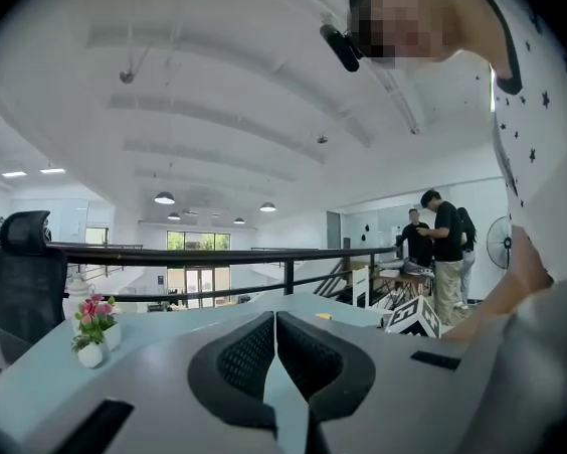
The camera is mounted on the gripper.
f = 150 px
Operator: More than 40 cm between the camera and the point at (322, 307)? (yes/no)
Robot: yes
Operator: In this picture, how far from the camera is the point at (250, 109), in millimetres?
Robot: 2653 mm.
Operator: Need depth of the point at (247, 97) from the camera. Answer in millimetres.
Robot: It's about 2328 mm away.
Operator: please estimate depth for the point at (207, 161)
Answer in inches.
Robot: Somewhere near 153.2 in.
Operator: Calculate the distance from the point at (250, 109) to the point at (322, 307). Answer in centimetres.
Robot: ~352.2 cm
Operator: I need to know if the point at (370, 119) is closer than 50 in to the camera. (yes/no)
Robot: no
